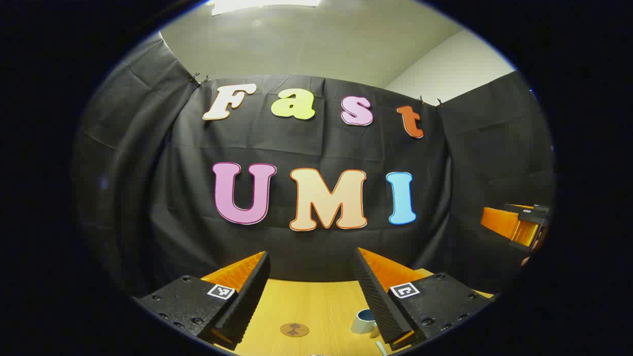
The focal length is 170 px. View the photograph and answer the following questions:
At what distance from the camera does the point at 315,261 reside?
0.647m

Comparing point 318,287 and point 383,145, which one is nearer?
point 318,287

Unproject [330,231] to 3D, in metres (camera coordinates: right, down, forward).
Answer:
(0.059, 0.263, 0.668)

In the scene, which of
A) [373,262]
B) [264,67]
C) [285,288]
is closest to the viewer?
[373,262]

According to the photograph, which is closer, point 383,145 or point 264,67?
point 383,145

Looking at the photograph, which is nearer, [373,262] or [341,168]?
[373,262]

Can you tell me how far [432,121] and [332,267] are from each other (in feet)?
3.918

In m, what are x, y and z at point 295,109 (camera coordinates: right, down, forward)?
(-0.108, -0.415, 0.795)

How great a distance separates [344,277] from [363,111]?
101.1 centimetres

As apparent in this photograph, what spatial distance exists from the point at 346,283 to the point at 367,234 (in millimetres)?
300

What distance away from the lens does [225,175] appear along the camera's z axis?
64.5cm

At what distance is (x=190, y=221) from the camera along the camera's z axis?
0.568 m

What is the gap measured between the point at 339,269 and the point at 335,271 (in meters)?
0.024

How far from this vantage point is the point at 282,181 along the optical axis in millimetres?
683

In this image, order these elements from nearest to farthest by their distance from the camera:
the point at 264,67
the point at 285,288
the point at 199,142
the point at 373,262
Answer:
the point at 373,262, the point at 285,288, the point at 199,142, the point at 264,67

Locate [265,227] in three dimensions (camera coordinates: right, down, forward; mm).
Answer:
(-216, 238, 643)

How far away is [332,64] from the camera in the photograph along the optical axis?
5.247 feet

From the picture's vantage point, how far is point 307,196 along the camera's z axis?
2.237 ft

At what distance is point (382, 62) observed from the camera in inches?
56.93

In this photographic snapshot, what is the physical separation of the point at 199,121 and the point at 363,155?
0.892 meters

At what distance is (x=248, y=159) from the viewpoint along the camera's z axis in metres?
0.682

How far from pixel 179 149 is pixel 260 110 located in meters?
0.489

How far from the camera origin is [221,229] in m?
0.607
